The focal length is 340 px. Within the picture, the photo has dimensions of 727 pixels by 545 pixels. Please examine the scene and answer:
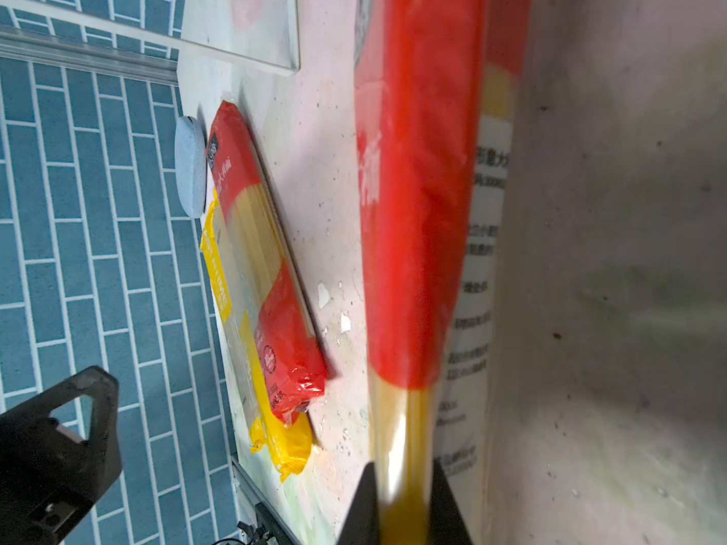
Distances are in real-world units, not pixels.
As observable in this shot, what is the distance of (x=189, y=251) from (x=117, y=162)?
7.38 inches

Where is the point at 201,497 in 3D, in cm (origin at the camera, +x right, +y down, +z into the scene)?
(-29.7, 39.1, 66.6)

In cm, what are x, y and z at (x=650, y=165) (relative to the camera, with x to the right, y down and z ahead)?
(7.6, -2.7, 8.5)

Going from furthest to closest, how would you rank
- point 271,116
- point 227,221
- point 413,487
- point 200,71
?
point 200,71 > point 227,221 > point 271,116 > point 413,487

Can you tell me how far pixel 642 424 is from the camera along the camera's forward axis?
92 millimetres

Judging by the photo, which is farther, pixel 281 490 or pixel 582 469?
pixel 281 490

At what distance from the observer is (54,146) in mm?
647

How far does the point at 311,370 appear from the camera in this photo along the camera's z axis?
0.26 m

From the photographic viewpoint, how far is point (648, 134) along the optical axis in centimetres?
8.5

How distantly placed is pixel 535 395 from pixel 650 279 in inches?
2.15

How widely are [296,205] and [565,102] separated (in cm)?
22.5

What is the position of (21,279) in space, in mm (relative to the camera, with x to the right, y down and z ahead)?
(-528, 11, 599)

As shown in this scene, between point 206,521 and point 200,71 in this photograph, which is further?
point 206,521

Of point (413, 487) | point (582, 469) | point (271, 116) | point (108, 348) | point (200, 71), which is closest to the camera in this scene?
point (413, 487)

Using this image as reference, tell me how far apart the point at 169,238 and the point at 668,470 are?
77.6cm

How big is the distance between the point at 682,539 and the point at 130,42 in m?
0.90

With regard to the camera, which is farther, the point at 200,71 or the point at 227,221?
the point at 200,71

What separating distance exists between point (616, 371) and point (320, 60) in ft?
0.75

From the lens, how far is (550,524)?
0.393ft

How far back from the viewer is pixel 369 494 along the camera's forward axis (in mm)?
79

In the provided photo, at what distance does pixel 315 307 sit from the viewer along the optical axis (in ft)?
0.93

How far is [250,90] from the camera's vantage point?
0.36 metres

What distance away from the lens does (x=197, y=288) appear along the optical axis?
2.356ft
